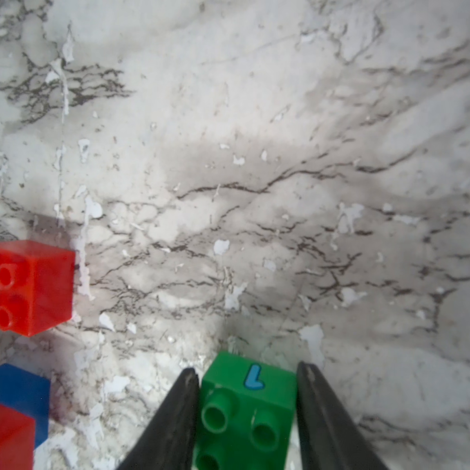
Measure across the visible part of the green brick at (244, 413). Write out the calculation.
True span ≈ 2.7 cm
Edges: (199, 409), (292, 419)
Span in pixels = sqrt((292 - 199)^2 + (419 - 409)^2) = 94 px
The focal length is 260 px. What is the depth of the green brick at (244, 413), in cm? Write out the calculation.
Depth = focal length * true span / span in pixels = 260 * 2.7 / 94 = 7.5 cm
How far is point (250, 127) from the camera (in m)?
0.098
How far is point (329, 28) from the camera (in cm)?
8.9
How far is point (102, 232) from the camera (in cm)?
11.8
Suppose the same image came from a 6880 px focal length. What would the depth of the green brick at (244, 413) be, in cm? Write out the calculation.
Depth = focal length * true span / span in pixels = 6880 * 2.7 / 94 = 197.6 cm
